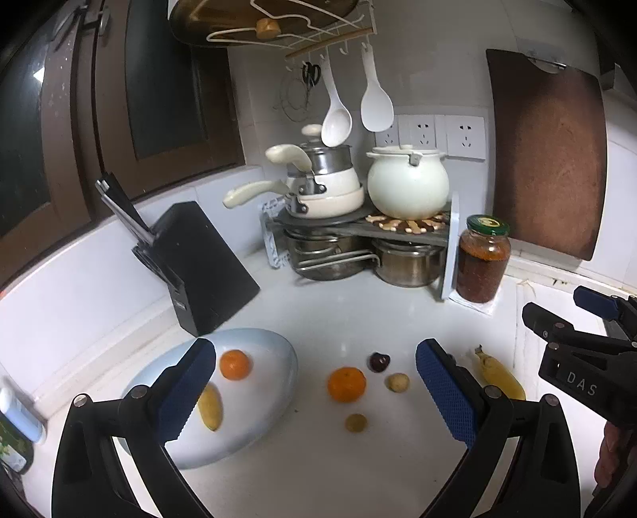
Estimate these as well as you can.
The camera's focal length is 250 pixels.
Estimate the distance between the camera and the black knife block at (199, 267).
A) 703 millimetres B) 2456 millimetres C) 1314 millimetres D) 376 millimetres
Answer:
D
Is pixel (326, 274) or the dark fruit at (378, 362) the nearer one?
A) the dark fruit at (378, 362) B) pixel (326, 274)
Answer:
A
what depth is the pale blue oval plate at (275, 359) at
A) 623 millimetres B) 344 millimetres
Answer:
B
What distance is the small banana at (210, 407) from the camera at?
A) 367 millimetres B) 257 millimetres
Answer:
B
